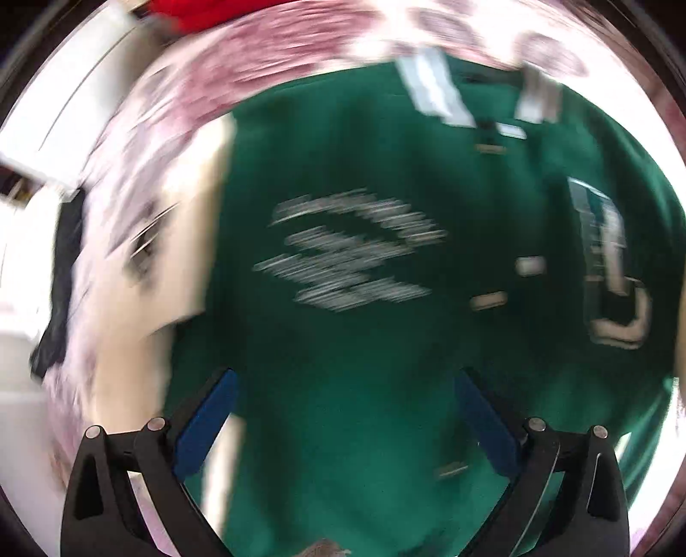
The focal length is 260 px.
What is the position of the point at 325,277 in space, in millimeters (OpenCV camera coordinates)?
(-15, -12, 204)

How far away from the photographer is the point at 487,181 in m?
0.193

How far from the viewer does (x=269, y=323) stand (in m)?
0.204

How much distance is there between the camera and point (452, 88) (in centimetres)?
21.4

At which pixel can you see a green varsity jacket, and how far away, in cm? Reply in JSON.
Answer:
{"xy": [386, 171], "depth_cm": 21.3}

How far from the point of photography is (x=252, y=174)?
24.1 cm

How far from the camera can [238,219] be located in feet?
0.761

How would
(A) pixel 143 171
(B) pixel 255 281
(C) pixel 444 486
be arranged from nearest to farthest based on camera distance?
(C) pixel 444 486
(B) pixel 255 281
(A) pixel 143 171

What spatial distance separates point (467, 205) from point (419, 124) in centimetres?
9.9

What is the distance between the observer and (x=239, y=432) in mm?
195

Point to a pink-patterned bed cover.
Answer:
(266,56)

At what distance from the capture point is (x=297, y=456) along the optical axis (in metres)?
0.176

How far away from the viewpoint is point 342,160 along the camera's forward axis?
0.223m

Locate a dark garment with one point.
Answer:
(59, 274)

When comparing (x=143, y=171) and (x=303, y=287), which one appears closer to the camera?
(x=303, y=287)

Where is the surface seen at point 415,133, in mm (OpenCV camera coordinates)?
(68, -153, 214)

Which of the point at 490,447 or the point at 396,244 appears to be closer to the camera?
the point at 490,447

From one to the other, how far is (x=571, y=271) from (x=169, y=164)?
1.729 ft

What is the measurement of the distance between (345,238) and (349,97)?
17.6 cm
